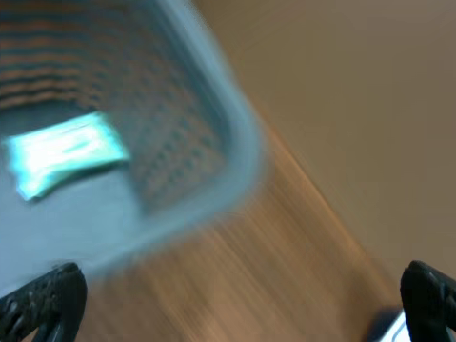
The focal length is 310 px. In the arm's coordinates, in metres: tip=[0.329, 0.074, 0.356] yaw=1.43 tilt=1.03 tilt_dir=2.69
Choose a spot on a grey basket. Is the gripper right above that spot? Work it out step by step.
Grey basket: pixel (49, 60)
Where the gripper would land: (107, 322)
Offset right in the picture ≈ -0.137 m
Offset up in the picture ≈ 0.278 m
Picture right, in the arm's axes = (cos(yaw), sin(yaw)) = (cos(1.43), sin(1.43)) = (0.140, 0.990)
Picture up, in the arm's axes = (-sin(yaw), cos(yaw)) = (-0.990, 0.140)
Move = offset right × picture right + offset up × picture up = -0.137 × (0.140, 0.990) + 0.278 × (-0.990, 0.140) = (-0.294, -0.097) m
Target = tip + move = (0.329, 0.074) + (-0.294, -0.097) = (0.035, -0.023) m
Length of the move = √((-0.294)² + (-0.097)²) = 0.310 m
Lined up (within 0.02 m)? 0.310 ≥ 0.02, so no
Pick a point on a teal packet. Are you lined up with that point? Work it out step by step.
Teal packet: pixel (57, 151)
Where the gripper would land: (107, 322)
Offset right in the picture ≈ -0.106 m
Offset up in the picture ≈ 0.190 m
Picture right, in the arm's axes = (cos(yaw), sin(yaw)) = (cos(1.43), sin(1.43)) = (0.140, 0.990)
Picture up, in the arm's axes = (-sin(yaw), cos(yaw)) = (-0.990, 0.140)
Move = offset right × picture right + offset up × picture up = -0.106 × (0.140, 0.990) + 0.190 × (-0.990, 0.140) = (-0.203, -0.078) m
Target = tip + move = (0.329, 0.074) + (-0.203, -0.078) = (0.126, -0.004) m
Length of the move = √((-0.203)² + (-0.078)²) = 0.217 m
Lined up (within 0.02 m)? 0.217 ≥ 0.02, so no
